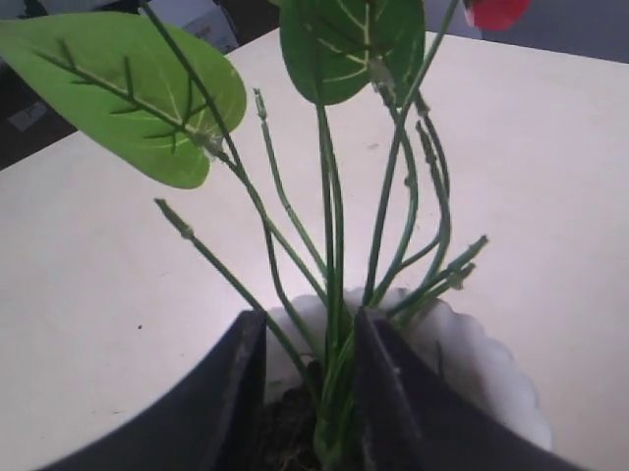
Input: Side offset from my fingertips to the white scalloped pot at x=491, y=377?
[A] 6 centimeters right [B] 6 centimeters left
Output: [A]
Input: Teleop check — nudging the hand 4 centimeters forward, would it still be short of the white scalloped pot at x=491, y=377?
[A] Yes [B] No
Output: [B]
